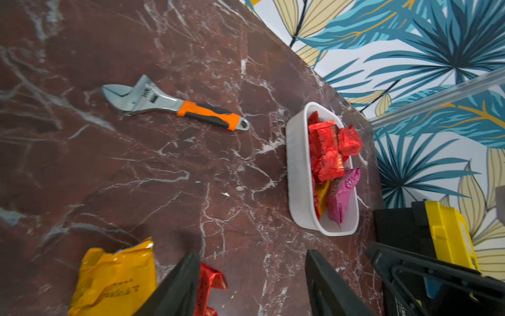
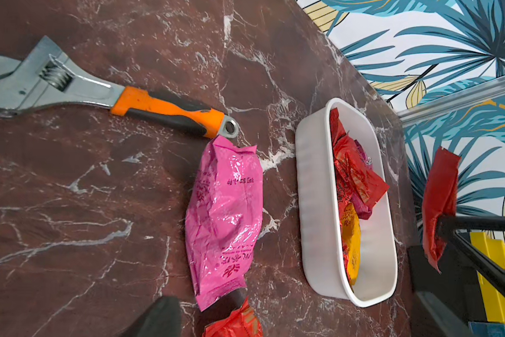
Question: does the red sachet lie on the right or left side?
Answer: right

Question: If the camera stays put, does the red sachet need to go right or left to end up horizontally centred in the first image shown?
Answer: left

